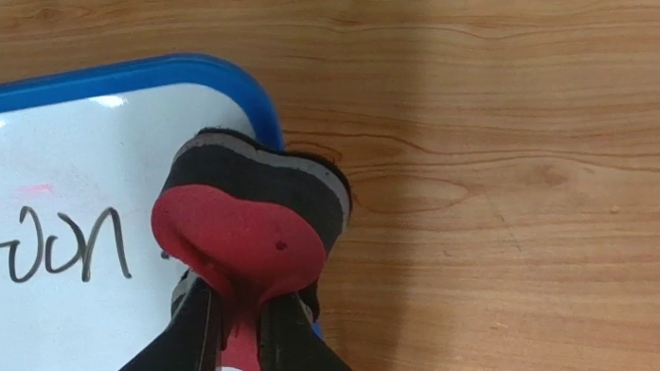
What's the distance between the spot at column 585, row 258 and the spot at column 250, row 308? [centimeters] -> 16.9cm.
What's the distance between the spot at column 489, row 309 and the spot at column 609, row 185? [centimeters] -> 6.4cm.
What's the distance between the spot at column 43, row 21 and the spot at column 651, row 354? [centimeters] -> 29.0cm.
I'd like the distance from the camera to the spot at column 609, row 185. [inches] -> 9.6in.
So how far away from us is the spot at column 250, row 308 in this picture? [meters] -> 0.122m.
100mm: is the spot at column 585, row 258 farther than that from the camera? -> Yep.
